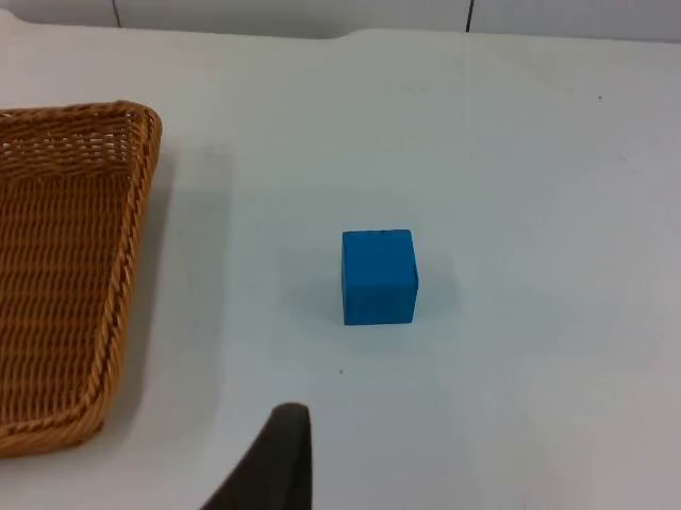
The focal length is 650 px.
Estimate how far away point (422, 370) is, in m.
0.446
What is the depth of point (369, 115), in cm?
63.3
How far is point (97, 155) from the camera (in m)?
0.544
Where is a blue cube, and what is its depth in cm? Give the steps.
Location: (379, 277)
Edge pixels: (380, 230), (380, 324)
Span in pixels = 324 − 230 = 94 px
Actual span ≈ 6.8 cm
Depth = focal length × actual span / span in pixels = 650 × 6.8 / 94 = 47.0 cm
